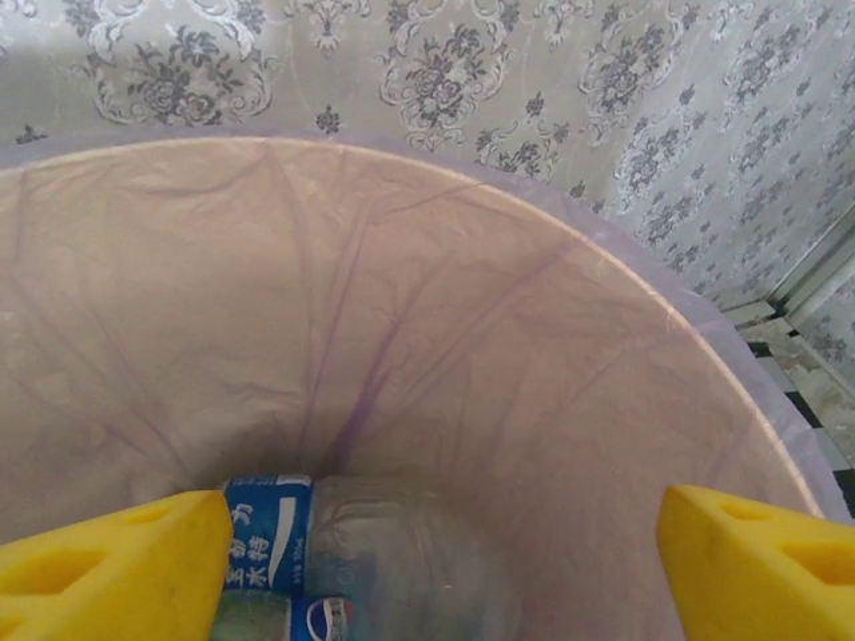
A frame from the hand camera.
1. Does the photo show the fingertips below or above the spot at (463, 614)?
above
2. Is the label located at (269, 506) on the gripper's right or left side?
left
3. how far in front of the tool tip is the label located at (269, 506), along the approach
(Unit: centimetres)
13.1 centimetres
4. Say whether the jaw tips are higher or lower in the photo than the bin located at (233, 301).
lower
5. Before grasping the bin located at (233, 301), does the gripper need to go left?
yes
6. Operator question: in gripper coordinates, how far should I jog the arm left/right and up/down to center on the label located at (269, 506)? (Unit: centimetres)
left by 8.8 centimetres; down by 13.0 centimetres
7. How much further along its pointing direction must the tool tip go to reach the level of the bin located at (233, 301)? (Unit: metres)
0.138 metres
